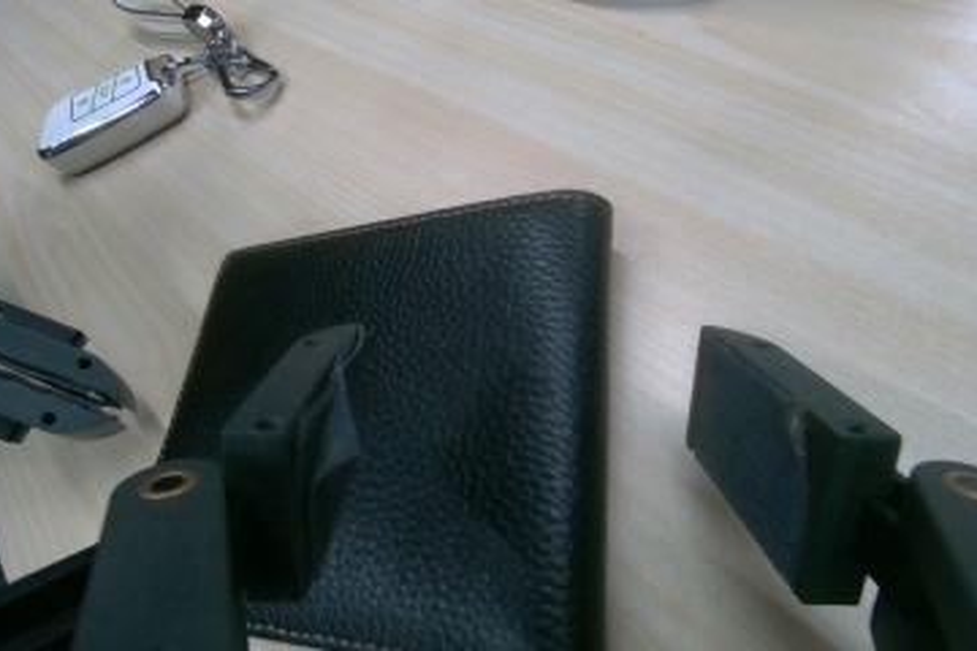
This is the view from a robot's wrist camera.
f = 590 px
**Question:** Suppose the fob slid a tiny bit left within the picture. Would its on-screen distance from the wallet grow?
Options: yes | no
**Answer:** yes

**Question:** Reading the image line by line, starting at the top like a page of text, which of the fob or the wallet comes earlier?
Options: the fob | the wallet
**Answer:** the fob

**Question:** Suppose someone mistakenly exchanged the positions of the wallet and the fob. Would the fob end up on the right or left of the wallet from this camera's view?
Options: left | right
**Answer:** right

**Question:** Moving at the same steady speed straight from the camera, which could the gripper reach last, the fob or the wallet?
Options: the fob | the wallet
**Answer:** the fob

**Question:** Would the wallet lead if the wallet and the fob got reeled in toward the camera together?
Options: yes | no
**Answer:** yes

